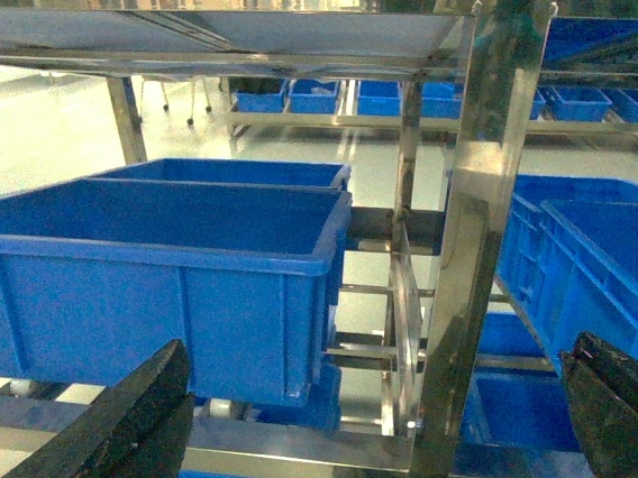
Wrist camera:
> Can you tell me whether the spot at <83, 47> or the deep blue crate at <161, 276> is closer to the camera?
deep blue crate at <161, 276>
> From the camera, how far is the spot at <292, 325> in cm? Just the number.
44.2
> Depth estimate for the spot at <55, 287>, please. Answer in cm. Just the number.
46.8
> Which is at less depth: the spot at <489, 29> or the spot at <162, 39>?
spot at <489, 29>
